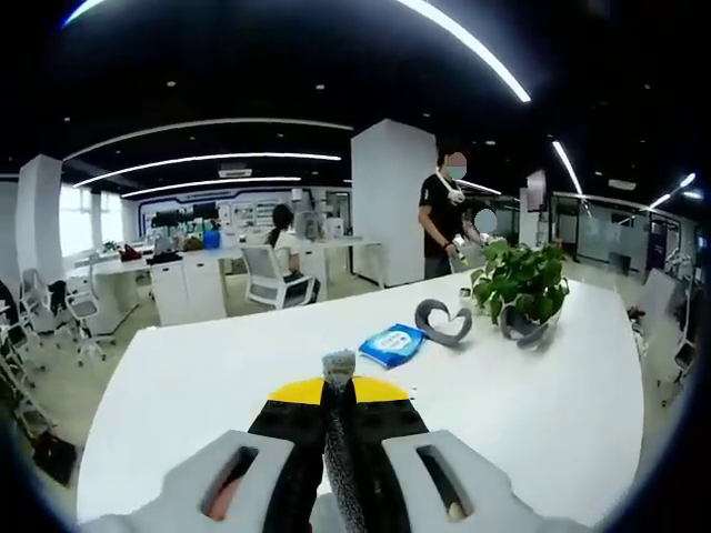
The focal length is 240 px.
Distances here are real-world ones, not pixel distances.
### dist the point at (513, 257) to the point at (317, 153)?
approx 4.88 metres

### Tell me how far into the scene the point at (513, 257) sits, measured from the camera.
0.63 metres.

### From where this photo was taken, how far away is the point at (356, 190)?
The camera is 3.84 metres from the point at (356, 190).

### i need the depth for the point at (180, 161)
It's roughly 3.79 metres from the lens.

